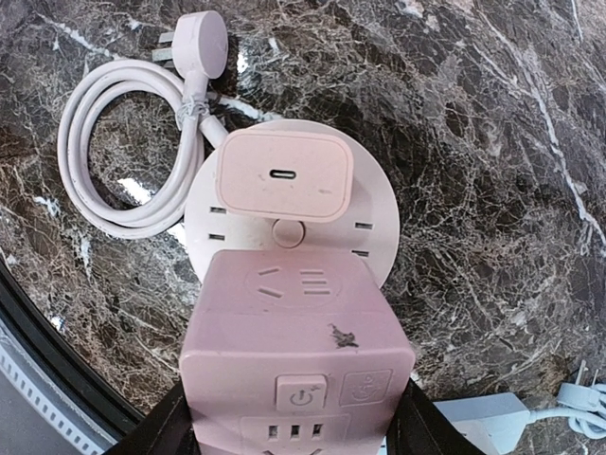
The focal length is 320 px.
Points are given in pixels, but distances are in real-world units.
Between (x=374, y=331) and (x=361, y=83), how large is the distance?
0.13m

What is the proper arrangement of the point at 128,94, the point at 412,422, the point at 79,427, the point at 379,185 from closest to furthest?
the point at 412,422 < the point at 379,185 < the point at 128,94 < the point at 79,427

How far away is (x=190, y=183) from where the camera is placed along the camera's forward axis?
6.28 inches

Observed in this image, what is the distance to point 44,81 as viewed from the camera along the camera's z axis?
0.559 feet

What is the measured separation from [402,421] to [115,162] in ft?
0.64

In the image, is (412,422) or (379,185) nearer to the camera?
(412,422)

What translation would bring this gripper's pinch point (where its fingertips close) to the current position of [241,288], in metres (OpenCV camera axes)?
(-0.016, -0.034, 0.001)

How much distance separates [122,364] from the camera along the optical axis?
0.20m

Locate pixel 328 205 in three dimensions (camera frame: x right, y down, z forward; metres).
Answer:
(0.010, -0.007, 0.099)

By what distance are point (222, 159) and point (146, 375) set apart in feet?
0.60

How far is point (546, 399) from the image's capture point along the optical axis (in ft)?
0.59

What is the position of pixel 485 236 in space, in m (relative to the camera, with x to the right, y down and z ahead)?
(0.110, 0.005, 0.166)

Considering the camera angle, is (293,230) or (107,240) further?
(107,240)

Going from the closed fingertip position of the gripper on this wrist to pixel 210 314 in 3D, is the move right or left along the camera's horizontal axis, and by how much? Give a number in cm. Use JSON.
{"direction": "left", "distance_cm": 2.2}

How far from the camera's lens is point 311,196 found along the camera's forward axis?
9.9cm

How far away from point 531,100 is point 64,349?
37.6 centimetres

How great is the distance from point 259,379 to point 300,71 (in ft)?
0.49

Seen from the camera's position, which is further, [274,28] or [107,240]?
[107,240]

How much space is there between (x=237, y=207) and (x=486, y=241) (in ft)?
0.48

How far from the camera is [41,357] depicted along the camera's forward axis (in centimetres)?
21.0

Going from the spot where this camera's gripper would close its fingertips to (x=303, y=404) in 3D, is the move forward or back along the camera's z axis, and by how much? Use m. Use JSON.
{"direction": "back", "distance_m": 0.020}

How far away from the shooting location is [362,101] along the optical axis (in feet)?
0.53

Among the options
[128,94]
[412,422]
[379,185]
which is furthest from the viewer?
[128,94]

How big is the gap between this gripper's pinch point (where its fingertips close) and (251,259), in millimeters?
48

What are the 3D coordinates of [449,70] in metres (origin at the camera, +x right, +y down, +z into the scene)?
(0.086, -0.088, 0.152)

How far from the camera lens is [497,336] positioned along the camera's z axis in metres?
0.17

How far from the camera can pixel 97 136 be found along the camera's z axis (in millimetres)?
174
